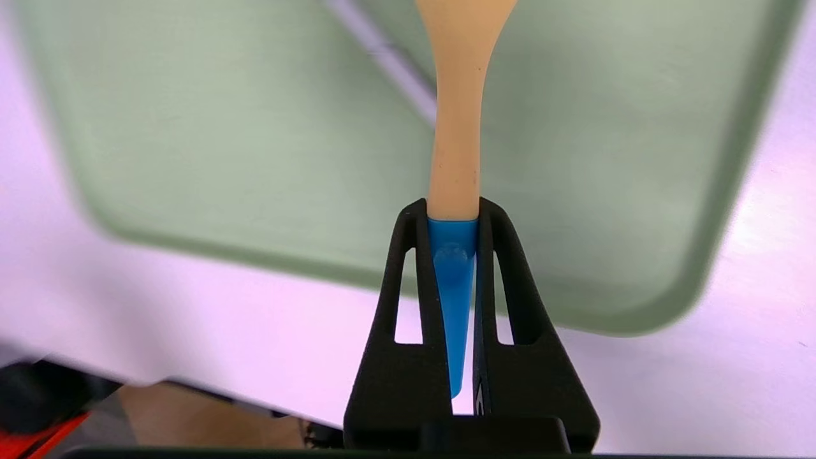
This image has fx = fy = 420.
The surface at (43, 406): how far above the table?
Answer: 0.9 inches
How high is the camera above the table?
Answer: 7.9 inches
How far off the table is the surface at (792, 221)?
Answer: 0.0 inches
